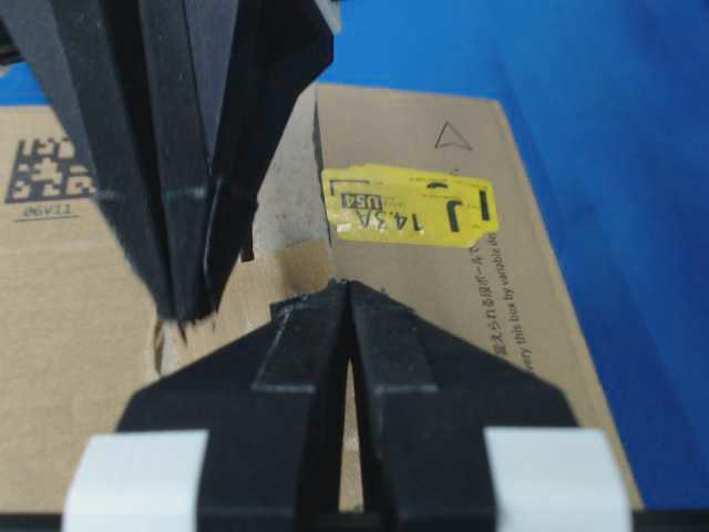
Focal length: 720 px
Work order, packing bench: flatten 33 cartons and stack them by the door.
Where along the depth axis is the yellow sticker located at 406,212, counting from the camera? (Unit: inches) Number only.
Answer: 10
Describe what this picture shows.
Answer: A brown cardboard box with a yellow sticker lies on a blue surface, with black gripper fingers bearing white patches at the bottom and a dark tapered object at the upper left.
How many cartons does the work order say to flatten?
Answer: 33 cartons
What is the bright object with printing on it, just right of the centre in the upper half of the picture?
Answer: It is a yellow sticker with black printing.
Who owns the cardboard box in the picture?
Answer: The photo doesn't show who owns the cardboard box, so I can't tell.
